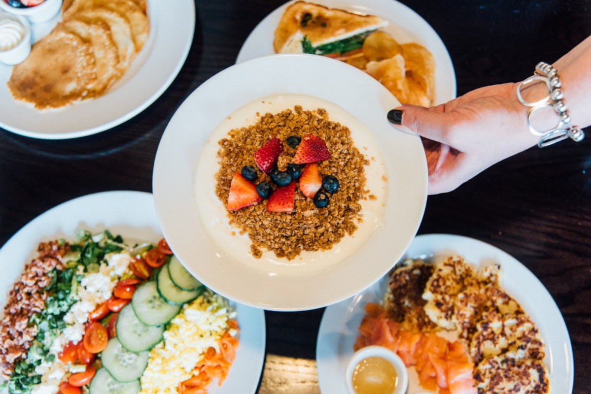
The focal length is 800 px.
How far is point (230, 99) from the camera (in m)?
0.809
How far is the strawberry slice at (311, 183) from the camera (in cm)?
79.2
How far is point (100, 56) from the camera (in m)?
0.978
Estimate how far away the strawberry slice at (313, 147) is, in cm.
79.3
